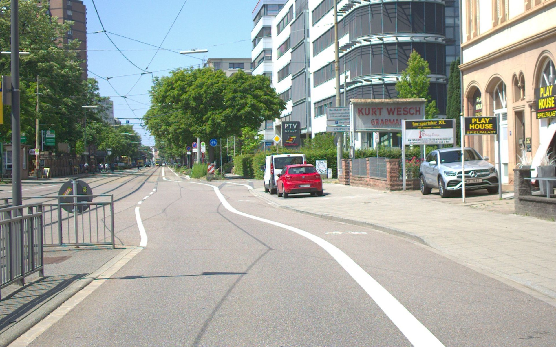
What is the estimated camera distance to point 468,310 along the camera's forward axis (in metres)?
10.0

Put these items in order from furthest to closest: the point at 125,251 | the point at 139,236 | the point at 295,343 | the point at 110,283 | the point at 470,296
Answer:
the point at 139,236, the point at 125,251, the point at 110,283, the point at 470,296, the point at 295,343

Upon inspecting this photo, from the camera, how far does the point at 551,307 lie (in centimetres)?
1021

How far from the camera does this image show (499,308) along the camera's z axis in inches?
396

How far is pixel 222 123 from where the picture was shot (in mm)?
77897

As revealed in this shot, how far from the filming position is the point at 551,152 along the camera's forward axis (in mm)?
29588

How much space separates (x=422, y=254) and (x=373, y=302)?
568 cm

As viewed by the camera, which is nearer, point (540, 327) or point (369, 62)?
point (540, 327)

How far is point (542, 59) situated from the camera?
31228 mm

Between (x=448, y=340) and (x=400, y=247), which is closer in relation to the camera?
(x=448, y=340)

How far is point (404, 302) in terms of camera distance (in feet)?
34.4

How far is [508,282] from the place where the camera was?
40.8ft

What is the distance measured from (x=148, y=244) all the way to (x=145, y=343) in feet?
32.5

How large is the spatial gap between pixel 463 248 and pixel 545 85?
15.4 meters

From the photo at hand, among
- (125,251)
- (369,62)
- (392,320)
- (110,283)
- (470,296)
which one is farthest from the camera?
(369,62)

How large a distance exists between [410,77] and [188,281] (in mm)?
64867

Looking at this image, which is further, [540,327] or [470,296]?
[470,296]

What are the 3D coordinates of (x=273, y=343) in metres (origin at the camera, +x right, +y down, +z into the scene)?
(-0.02, 1.43, 8.21)

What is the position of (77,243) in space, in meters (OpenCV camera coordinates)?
(-3.82, 1.40, 19.06)

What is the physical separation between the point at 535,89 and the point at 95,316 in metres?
24.9

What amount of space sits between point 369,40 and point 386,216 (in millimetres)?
52880

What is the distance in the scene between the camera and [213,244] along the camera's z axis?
18.2 m

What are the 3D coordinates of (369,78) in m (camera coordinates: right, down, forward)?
(7.38, -7.18, 78.02)
